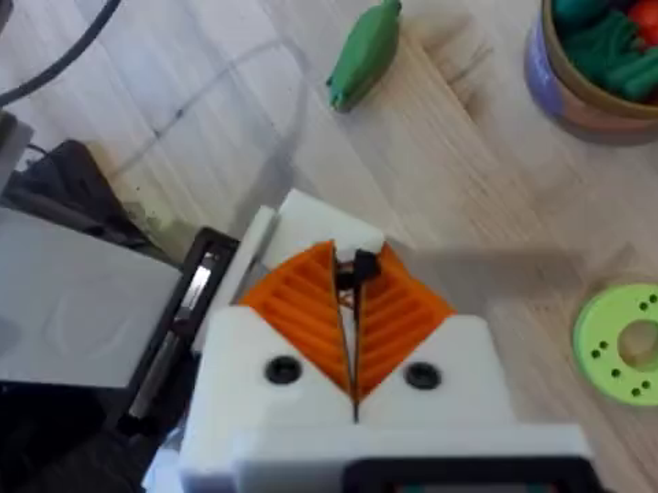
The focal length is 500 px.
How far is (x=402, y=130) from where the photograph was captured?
0.406 m

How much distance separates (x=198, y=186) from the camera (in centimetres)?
43.4

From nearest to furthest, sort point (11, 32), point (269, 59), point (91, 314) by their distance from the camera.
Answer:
1. point (91, 314)
2. point (269, 59)
3. point (11, 32)

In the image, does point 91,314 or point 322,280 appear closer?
point 322,280

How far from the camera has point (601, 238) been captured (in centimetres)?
38.0

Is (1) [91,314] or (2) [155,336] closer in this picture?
(1) [91,314]

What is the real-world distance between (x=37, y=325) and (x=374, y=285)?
0.121 metres

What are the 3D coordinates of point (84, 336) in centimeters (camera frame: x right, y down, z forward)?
(-9.5, 3.5, 19.9)

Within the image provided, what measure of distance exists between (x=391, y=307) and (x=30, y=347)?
12.9 centimetres

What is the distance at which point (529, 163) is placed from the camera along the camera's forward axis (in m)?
0.389

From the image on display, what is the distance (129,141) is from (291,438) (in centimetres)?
40.1

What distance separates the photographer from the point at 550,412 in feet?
1.261

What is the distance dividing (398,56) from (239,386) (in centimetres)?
34.5

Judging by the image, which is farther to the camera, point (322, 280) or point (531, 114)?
point (531, 114)

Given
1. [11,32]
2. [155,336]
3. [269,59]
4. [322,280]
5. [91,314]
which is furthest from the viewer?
[11,32]

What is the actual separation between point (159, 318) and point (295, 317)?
3.56 inches

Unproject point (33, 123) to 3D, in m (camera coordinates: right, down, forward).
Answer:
(-0.268, -0.112, 0.460)

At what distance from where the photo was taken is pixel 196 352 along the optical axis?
22.9 centimetres

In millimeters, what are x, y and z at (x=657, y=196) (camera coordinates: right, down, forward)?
(250, -38, 374)

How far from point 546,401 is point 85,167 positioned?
42.9 centimetres

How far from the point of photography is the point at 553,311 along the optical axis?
1.263 ft

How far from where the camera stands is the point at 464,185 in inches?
15.64

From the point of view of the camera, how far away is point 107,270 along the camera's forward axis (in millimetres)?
201
